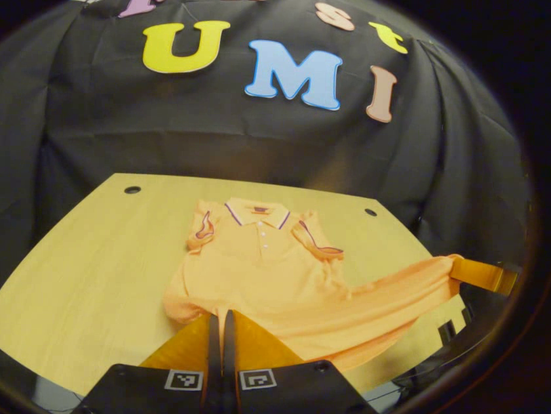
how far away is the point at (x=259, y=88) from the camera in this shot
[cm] 69.6 centimetres
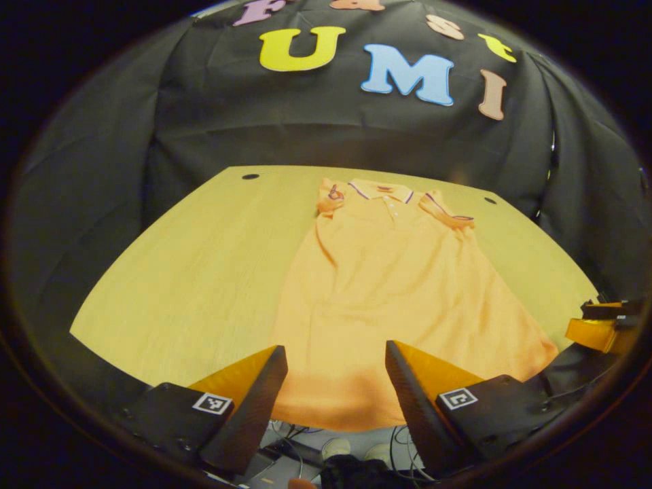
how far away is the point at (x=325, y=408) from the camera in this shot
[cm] 15.0 centimetres
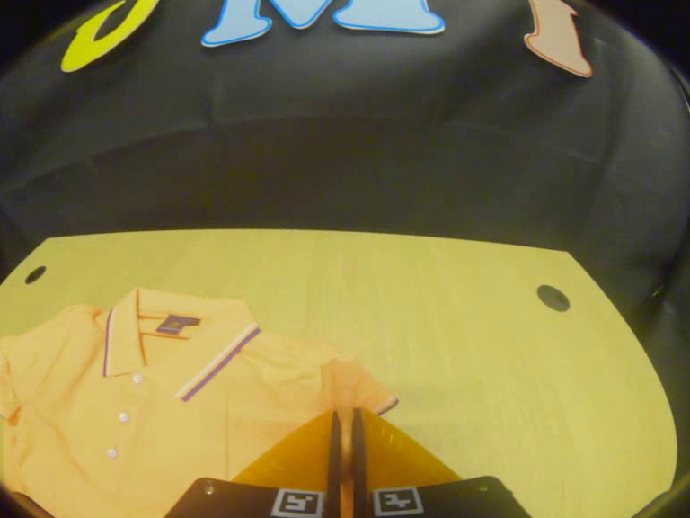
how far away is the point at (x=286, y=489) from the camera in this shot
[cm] 5.6 centimetres
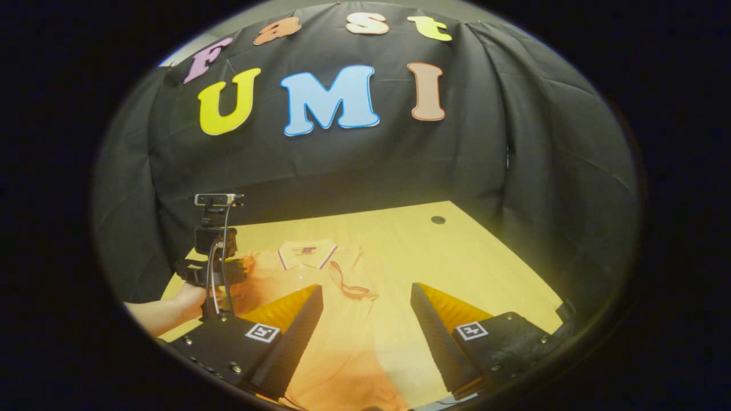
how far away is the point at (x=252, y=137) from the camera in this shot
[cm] 54.0 centimetres
